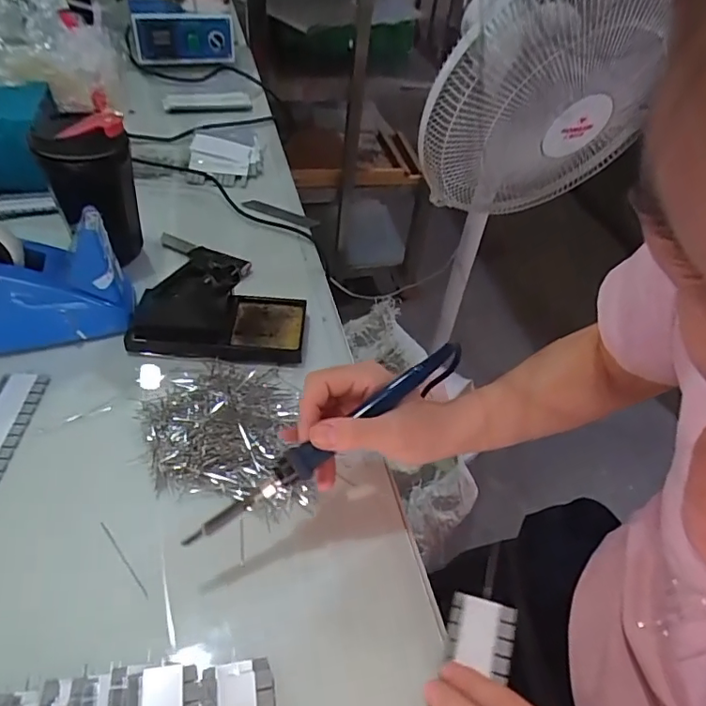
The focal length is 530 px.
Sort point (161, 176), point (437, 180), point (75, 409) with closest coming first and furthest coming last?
point (75, 409), point (161, 176), point (437, 180)

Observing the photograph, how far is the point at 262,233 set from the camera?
634mm

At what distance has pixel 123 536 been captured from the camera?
1.219ft

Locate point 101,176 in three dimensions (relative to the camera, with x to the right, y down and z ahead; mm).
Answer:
(-231, -162, 490)

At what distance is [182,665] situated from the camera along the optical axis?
316 millimetres

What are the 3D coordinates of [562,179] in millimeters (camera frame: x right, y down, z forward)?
(375, -310, 953)

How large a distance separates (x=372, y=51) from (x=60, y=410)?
133.0cm

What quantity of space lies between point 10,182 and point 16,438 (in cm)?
35.9

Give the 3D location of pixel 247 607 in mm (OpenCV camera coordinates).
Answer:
(-68, 164, 344)

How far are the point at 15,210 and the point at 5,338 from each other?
0.231 meters

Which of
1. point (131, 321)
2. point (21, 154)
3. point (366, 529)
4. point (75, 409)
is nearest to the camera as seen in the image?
point (366, 529)

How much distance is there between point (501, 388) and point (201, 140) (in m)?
0.569

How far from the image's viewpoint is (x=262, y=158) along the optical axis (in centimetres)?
78.1

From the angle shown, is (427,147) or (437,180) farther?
(437,180)

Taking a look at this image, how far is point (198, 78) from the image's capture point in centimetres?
91.4

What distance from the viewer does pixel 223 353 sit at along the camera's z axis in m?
0.488

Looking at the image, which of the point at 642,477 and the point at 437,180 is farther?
the point at 642,477

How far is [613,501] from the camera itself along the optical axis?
137.8 centimetres

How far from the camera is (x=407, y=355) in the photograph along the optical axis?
3.391 feet

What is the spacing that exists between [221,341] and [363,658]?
0.282 m

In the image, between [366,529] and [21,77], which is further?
[21,77]

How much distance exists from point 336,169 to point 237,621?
1.303 m

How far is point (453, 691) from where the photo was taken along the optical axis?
30.6 centimetres
